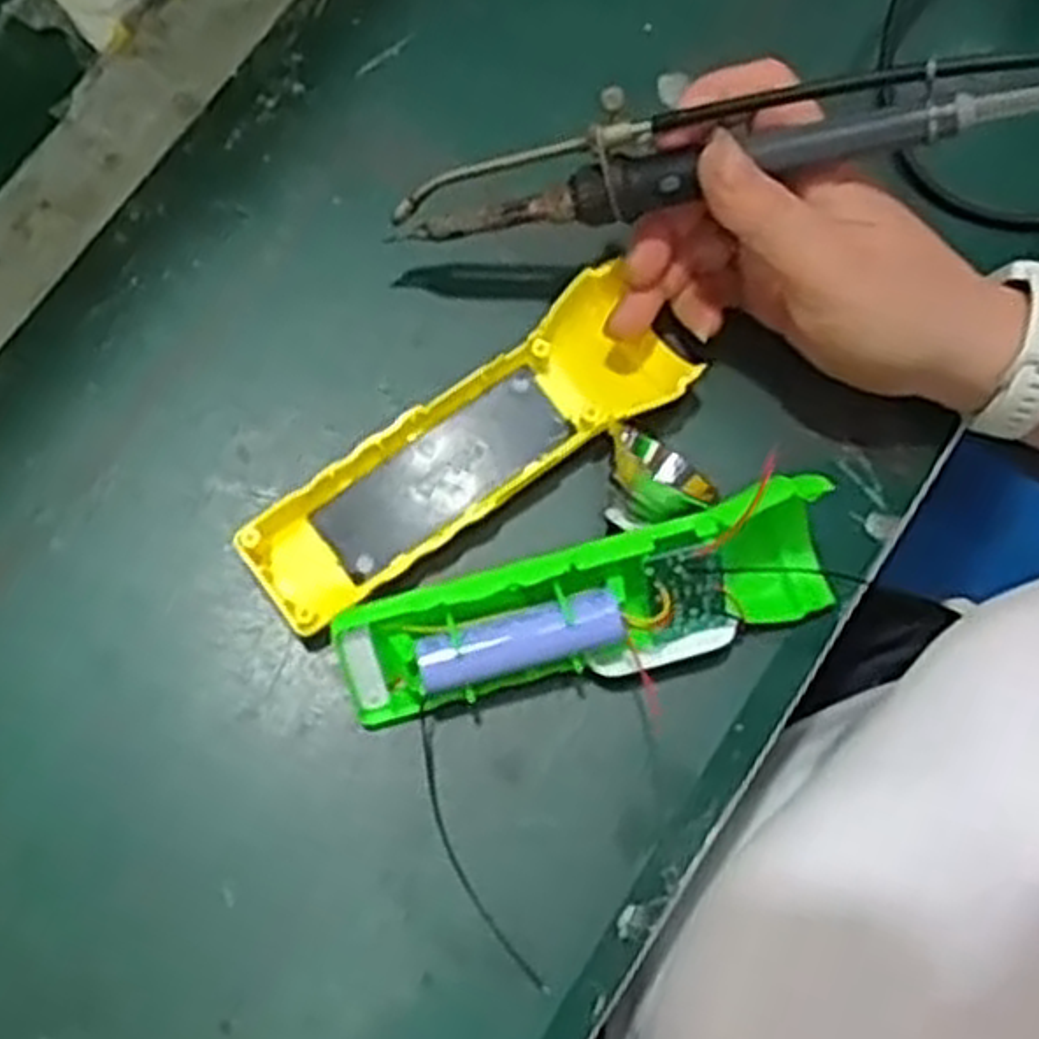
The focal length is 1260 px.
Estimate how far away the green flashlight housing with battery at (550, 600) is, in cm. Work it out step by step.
Opposite edges: (345, 687), (815, 543)
True size ~ 15.9 cm
Size in the image = sqrt((815 - 345)**2 + (687 - 543)**2) = 492 px
Depth = focal length * true size / size in the image = 1260 * 15.9 / 492 = 40.7 cm
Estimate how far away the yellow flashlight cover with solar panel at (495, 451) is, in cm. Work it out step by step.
Opposite edges: (284, 622), (670, 334)
True size ~ 16.4 cm
Size in the image = sqrt((670 - 284)**2 + (622 - 334)**2) = 482 px
Depth = focal length * true size / size in the image = 1260 * 16.4 / 482 = 42.9 cm
